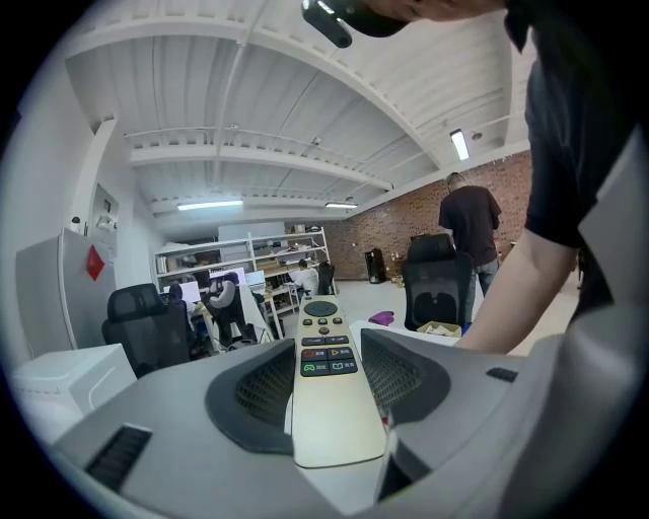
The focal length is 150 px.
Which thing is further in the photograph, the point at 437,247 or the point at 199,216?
the point at 199,216

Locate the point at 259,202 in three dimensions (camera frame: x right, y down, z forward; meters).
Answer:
(-1.476, -1.202, 3.117)

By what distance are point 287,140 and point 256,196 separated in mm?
1651

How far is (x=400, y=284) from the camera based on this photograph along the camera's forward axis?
12.318 ft

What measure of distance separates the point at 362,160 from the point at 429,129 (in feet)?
4.394

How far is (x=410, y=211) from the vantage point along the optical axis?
3968mm

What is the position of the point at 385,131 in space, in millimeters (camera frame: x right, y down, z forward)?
(932, -1957, 1899)

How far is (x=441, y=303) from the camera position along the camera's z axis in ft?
2.876

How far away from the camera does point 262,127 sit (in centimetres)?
145.1

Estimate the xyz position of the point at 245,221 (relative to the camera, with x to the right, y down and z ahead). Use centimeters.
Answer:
(-191.8, -84.2, 337.5)

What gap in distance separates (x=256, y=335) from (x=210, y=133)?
2.375m

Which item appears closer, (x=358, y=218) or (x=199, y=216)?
(x=199, y=216)

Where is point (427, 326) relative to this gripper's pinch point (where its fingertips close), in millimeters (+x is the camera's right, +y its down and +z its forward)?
(674, 422, 756)

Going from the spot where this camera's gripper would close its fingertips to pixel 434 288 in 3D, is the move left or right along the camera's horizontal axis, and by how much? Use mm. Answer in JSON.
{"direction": "right", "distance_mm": 751}

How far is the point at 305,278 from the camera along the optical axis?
2716 millimetres

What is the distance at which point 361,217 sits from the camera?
506.4 centimetres

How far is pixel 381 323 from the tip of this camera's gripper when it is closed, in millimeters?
957

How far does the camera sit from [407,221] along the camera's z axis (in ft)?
13.332

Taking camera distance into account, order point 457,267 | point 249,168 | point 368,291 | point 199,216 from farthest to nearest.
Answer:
1. point 368,291
2. point 199,216
3. point 249,168
4. point 457,267

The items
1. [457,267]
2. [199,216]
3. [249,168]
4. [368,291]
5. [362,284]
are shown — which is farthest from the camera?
[362,284]

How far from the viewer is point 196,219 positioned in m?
2.584

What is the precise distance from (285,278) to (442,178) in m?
4.611

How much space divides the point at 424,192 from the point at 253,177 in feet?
13.785

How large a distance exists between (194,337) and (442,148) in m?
5.128

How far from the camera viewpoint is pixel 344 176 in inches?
113.96

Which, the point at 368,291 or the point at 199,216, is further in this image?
the point at 368,291

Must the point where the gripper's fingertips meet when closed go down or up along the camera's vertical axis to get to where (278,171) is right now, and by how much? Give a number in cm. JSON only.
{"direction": "up", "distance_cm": 158.2}
